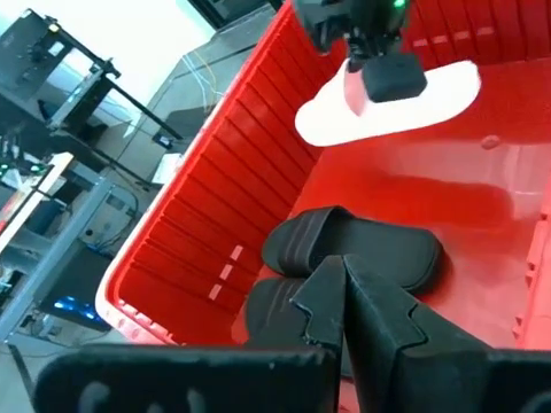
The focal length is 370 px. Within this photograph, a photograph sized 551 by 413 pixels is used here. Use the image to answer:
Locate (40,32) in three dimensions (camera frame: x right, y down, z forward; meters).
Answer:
(-1.563, -1.164, 2.616)

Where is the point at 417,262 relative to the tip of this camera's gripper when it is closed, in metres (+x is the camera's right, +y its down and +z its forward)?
(0.140, 0.042, 0.295)

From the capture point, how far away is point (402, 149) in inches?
22.20

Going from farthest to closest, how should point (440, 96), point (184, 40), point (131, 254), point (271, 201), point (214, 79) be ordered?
point (184, 40)
point (214, 79)
point (271, 201)
point (131, 254)
point (440, 96)

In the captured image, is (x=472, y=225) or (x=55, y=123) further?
(x=55, y=123)

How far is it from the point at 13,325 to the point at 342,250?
2817 millimetres

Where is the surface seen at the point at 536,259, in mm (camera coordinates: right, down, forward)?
(145, 30, 192)

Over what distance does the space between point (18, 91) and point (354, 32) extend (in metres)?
3.037

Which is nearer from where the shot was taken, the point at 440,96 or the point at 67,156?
the point at 440,96

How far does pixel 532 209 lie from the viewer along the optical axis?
389 millimetres

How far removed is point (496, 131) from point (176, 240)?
0.447 m

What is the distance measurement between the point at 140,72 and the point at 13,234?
2.608 m

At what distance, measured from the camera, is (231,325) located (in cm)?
56.0

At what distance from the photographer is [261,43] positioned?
55.1 centimetres

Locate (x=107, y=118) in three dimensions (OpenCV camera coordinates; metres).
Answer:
(-1.933, -1.015, 4.465)

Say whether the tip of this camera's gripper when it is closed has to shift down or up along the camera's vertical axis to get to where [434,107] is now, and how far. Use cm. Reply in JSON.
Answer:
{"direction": "up", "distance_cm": 11.7}

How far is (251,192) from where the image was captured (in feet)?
1.833

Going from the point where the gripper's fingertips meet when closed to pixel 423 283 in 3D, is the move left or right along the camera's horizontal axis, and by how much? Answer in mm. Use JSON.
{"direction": "right", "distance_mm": 141}

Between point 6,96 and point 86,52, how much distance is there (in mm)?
790

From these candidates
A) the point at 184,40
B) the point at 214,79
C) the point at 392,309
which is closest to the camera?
the point at 392,309

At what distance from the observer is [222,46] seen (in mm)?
4472

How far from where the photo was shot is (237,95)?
0.521 meters

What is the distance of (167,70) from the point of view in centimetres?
469.0

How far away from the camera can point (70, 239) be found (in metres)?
2.631

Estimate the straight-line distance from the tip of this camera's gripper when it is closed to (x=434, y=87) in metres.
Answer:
0.322

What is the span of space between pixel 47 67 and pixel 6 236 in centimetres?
119.2
